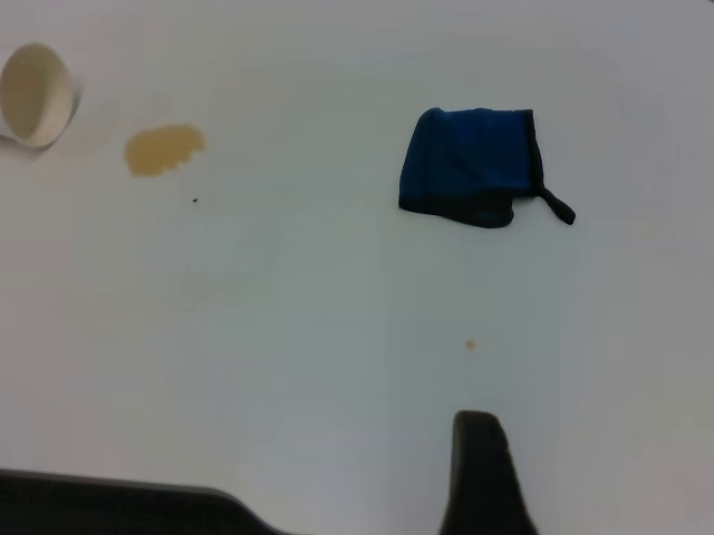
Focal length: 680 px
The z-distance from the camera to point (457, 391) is 49.4 centimetres.
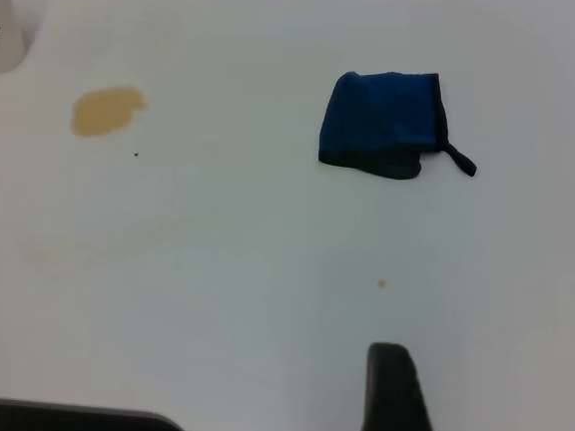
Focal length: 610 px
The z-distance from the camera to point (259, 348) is 48.3 centimetres.
